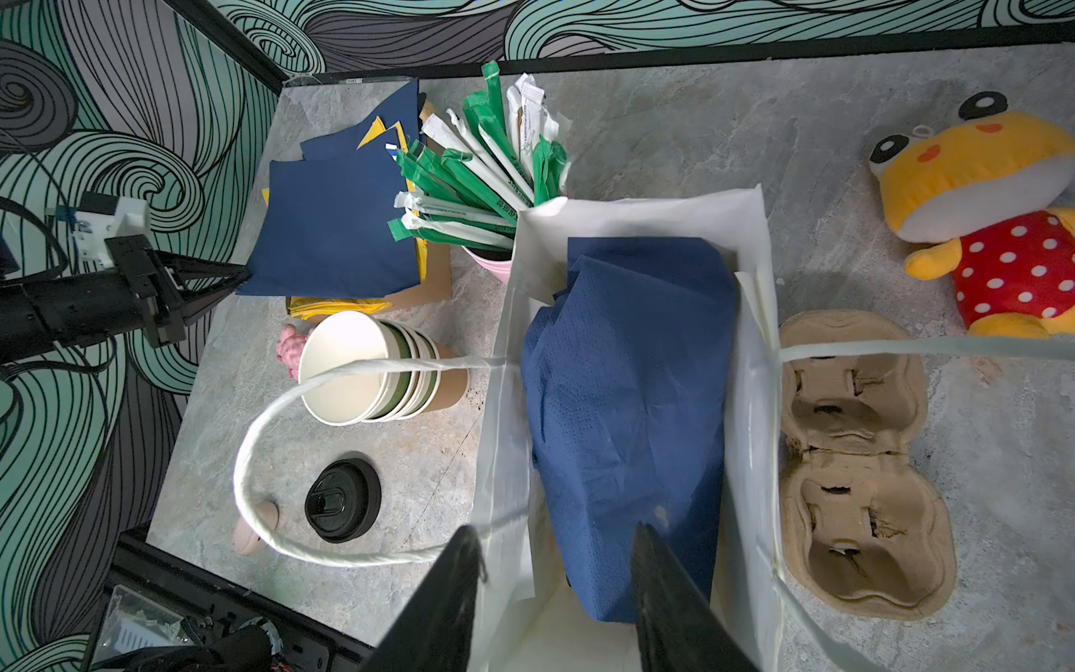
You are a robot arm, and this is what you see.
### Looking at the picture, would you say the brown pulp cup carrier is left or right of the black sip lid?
Right.

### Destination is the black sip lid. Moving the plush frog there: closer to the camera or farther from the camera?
Farther.

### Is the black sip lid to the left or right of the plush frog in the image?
Left.

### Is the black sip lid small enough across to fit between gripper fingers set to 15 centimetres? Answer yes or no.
Yes.

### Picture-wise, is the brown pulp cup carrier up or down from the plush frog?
Down.

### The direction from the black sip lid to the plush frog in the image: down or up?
Up.

